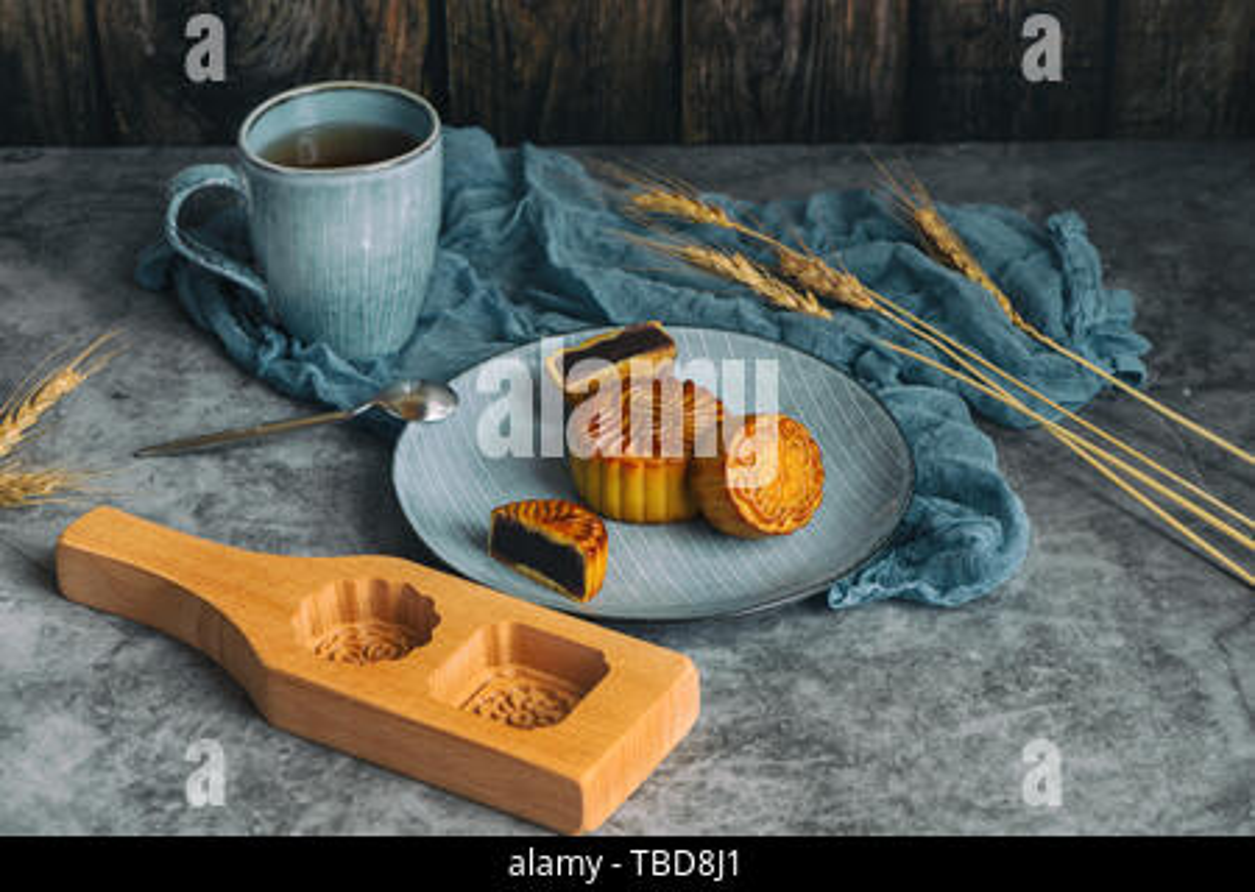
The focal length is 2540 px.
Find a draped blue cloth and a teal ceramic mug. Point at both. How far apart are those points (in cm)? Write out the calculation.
Draped blue cloth: pixel (589, 280), depth ~ 114.1 cm
Teal ceramic mug: pixel (330, 218), depth ~ 104.6 cm
Difference across the image ~ 10.7 cm
Depth difference = 114.1 - 104.6 = 9.5 cm
Total distance = sqrt(difference across the image**2 + depth difference**2) = sqrt(10.7**2 + 9.5**2) = 14.3 cm
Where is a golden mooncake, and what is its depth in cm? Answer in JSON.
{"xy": [642, 447], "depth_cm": 98.0}
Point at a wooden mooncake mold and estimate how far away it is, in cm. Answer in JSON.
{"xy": [402, 664], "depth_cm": 89.5}
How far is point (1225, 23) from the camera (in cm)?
125.9
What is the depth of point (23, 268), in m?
1.177
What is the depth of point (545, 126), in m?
1.303
